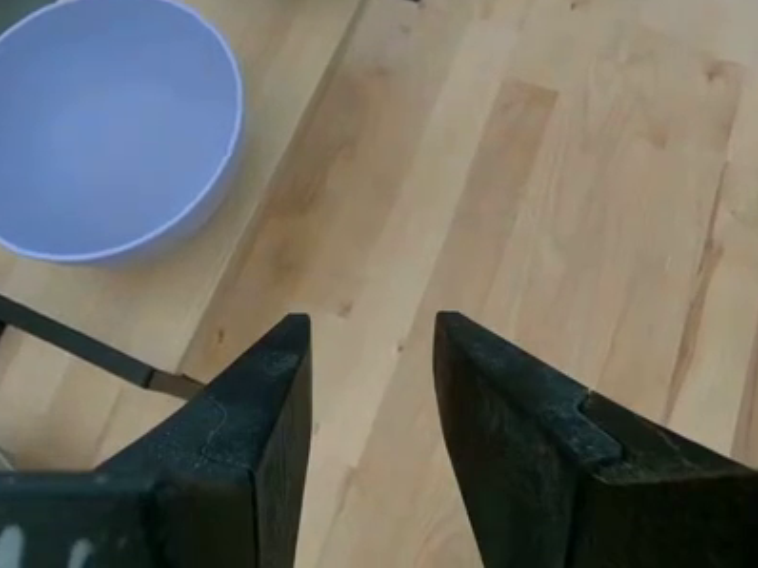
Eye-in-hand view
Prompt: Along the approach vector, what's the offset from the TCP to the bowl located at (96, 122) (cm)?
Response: The bowl located at (96, 122): 25.3 centimeters.

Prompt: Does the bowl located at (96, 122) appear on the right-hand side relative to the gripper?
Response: no

